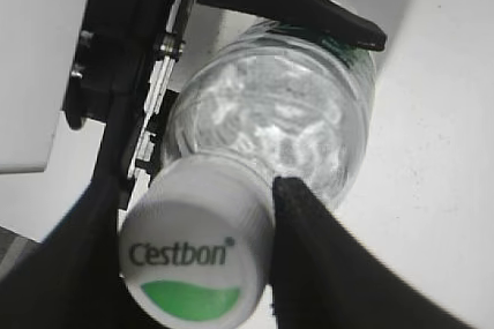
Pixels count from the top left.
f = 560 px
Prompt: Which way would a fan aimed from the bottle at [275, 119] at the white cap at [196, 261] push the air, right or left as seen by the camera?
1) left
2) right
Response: 1

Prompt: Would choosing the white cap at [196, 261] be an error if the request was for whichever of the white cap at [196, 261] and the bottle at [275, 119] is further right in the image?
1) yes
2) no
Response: 1

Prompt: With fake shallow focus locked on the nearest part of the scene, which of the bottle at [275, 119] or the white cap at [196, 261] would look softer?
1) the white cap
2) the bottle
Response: 2

